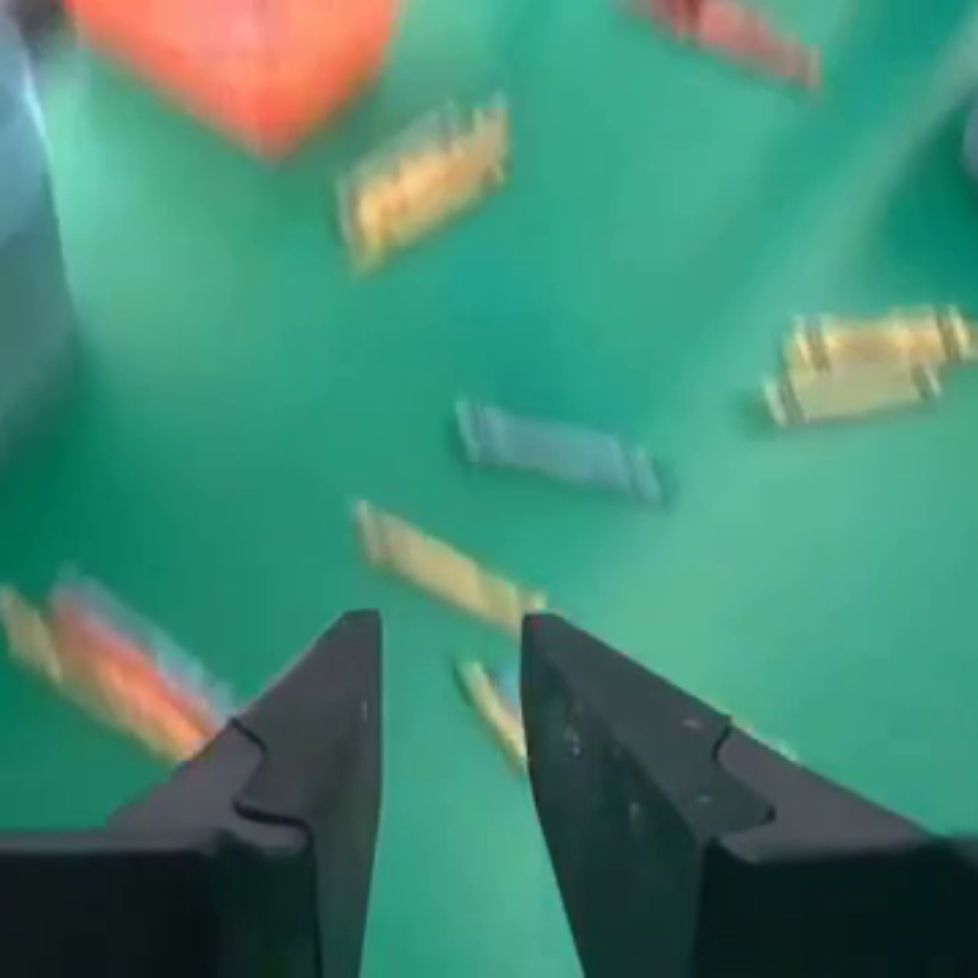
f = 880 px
- How far are the gripper fingertips from the grey-blue crayon? Tell me briefly.
- About 25.6 cm from the grey-blue crayon.
